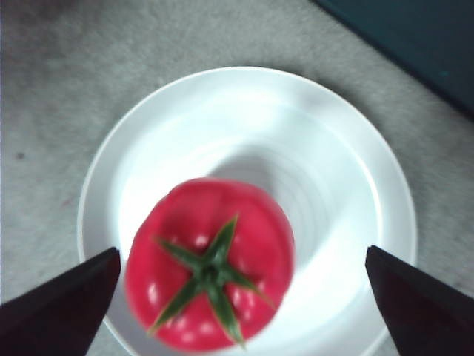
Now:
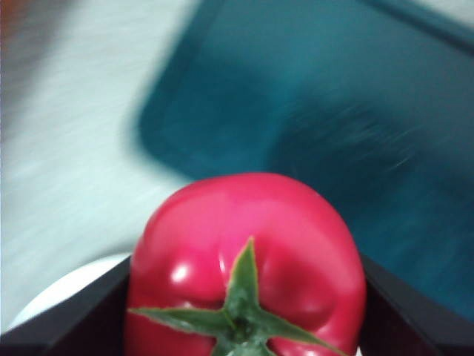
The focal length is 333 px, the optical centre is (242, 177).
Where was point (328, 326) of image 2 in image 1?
moved
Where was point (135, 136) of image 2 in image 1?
out of view
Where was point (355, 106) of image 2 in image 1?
out of view
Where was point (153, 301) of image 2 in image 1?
on the gripper
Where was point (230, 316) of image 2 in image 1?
moved
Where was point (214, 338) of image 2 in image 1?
moved
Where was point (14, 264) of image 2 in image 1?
[105, 74]
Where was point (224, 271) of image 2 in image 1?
moved
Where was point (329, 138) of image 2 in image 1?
out of view
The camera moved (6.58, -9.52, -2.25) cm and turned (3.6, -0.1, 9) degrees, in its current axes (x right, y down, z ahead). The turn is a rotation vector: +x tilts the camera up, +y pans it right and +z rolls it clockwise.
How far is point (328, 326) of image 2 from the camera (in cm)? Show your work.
Match in image 1: it moved, so can't triangulate
Estimated depth ≈ 7.7 cm
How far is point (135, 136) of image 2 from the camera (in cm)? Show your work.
Match in image 1: out of view, so can't triangulate
Estimated depth ≈ 22.1 cm
